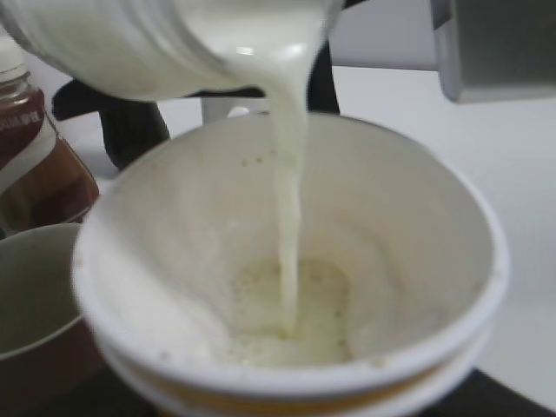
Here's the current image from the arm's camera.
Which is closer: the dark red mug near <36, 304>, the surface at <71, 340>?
the surface at <71, 340>
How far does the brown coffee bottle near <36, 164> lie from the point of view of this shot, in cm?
about 23.9 centimetres
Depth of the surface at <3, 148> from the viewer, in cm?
about 23.2 centimetres
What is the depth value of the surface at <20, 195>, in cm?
about 24.4 centimetres
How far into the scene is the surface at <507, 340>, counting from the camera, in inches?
about 9.0 inches
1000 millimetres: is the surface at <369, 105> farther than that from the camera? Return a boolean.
false
